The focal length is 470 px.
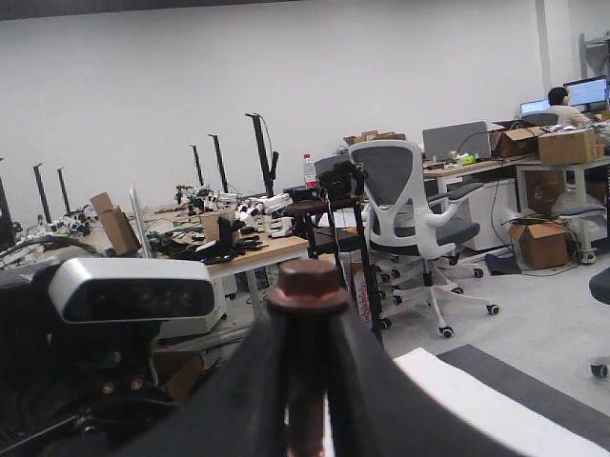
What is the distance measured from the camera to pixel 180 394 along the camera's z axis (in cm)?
192.8

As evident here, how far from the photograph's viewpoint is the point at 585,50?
5.243 meters

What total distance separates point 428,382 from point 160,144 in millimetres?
4113

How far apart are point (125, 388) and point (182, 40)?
4681mm

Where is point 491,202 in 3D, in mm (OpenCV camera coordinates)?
(1366, -33, 3460)

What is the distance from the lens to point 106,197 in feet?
6.817

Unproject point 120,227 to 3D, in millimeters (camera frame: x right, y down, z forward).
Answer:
(-823, 90, 2080)

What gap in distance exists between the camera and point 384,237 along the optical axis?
2.504m

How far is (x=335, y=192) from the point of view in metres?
2.093

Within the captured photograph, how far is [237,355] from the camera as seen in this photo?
8.9 cm

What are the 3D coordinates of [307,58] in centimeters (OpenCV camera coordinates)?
(1.3, -150.4, 474.5)

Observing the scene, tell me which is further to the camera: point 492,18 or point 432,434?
point 492,18

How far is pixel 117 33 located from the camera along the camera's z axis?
4.317m

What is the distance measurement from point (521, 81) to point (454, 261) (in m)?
3.502

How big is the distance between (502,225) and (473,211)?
237mm

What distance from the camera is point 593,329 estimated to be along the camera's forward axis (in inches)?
84.20

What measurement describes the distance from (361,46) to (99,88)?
258.7 centimetres

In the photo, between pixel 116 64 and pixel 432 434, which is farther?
pixel 116 64

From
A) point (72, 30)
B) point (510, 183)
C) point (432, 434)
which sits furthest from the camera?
point (72, 30)

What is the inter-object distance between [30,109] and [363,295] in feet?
11.342

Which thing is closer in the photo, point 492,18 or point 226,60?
point 226,60

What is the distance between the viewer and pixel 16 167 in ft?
13.508

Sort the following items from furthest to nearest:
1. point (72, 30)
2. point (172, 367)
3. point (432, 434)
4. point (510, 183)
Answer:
point (72, 30), point (510, 183), point (172, 367), point (432, 434)
